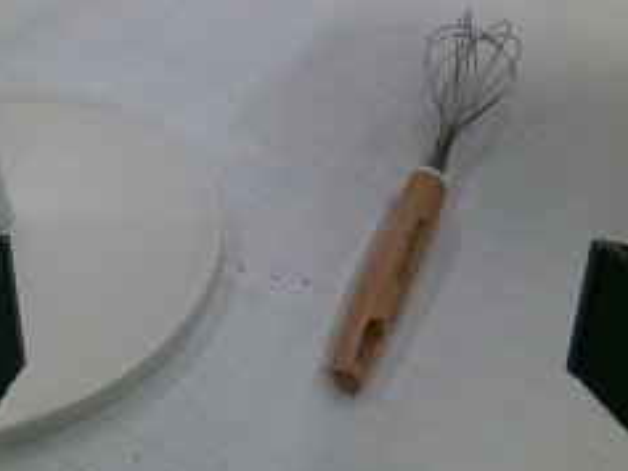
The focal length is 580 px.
[request] Suppose one were moved onto the camera's line of sight to the other, both keeping their distances. Which of the wooden handle or the whisk would do the blocking?
[reply] The wooden handle
[request] Leaving out the nearer of the whisk and the wooden handle to the camera, is the whisk the one left?
[reply] Yes
[request] To tow the whisk further from the centre of the photo, which side of it should the rope be tied to, left or right?
[reply] Right
[request] To slide the wooden handle to the nearest side edge of the photo, which way should it move, left or right?
[reply] Right
[request] If the photo were mistakenly rotated 180 degrees and then flipped top-to-bottom, which side of centre would the whisk be on, right or left?
[reply] Left
